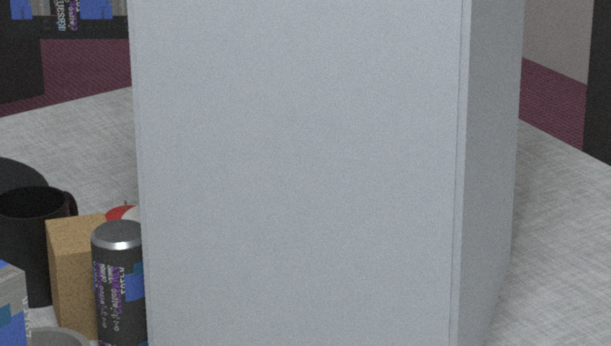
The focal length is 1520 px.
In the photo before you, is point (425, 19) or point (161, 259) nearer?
point (425, 19)

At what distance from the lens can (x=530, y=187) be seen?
1733 mm

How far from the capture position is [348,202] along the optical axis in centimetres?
123.9

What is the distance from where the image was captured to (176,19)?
1211 mm

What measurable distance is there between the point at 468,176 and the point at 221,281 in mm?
237

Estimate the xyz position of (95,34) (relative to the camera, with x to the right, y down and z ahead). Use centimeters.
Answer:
(-25.7, -17.0, 186.0)

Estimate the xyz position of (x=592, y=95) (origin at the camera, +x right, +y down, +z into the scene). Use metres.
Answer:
(0.438, -0.118, 2.322)

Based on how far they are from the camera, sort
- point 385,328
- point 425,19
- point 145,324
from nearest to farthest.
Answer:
point 425,19, point 385,328, point 145,324

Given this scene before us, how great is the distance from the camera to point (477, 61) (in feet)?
3.943

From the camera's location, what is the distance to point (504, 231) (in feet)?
4.914

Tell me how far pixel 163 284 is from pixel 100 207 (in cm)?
38.9

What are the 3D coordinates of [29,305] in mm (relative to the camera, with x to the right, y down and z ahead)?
(-273, 131, 1500)

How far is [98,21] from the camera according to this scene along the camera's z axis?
1852mm

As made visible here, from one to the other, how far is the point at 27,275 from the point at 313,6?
1.562 ft

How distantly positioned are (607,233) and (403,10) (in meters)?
0.570

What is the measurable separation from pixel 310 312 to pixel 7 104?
3.001 metres

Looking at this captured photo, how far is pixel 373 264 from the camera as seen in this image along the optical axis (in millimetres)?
1257

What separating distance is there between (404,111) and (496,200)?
25.8cm

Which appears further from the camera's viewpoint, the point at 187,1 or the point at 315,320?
the point at 315,320

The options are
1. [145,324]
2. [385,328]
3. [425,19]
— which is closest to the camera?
[425,19]

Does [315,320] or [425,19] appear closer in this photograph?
[425,19]

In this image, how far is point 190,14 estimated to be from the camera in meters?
1.205

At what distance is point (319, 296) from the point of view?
128.6cm
